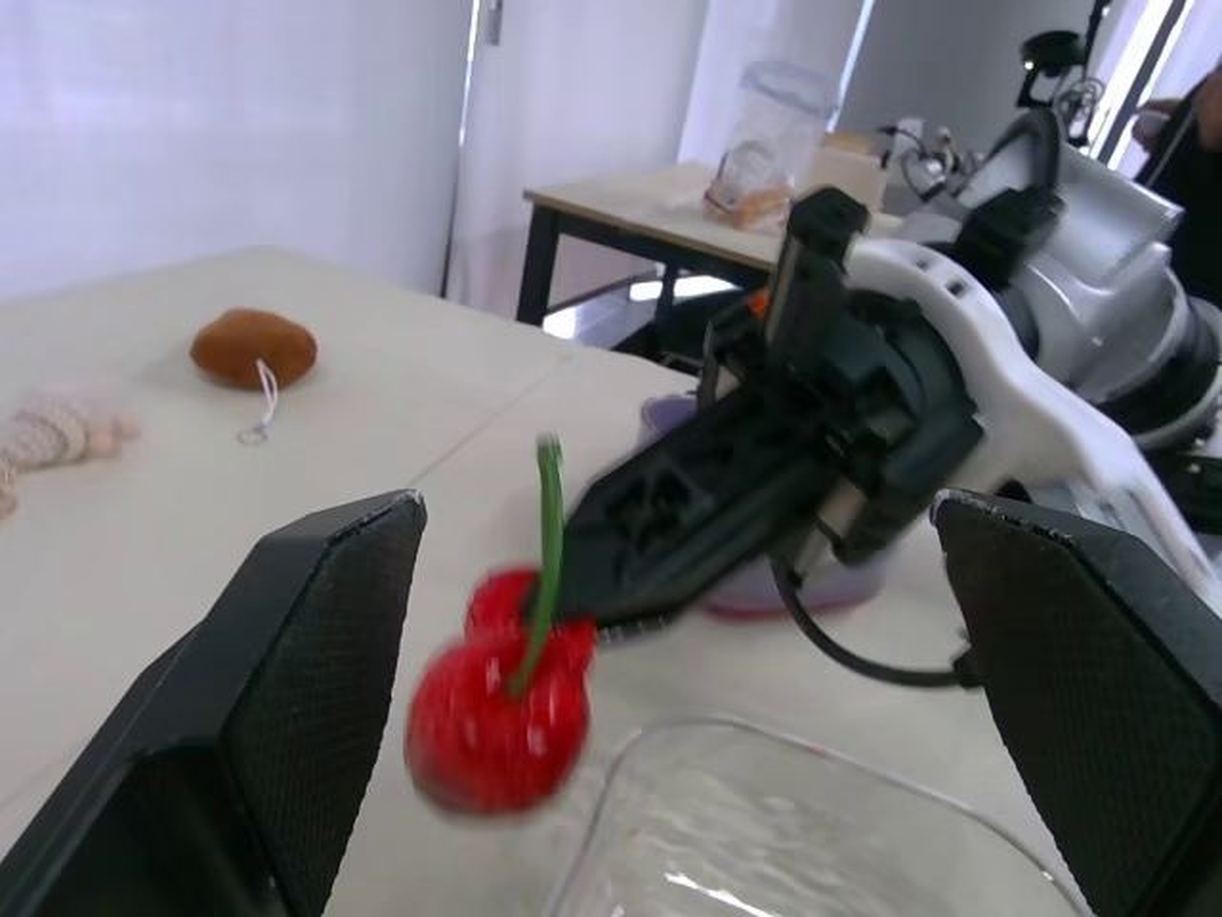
How far is the green stem from me, looking through this camera? Measure in cm.
12
Check whether the width of the red cherry near <489, 753> is under 6 cm.
yes
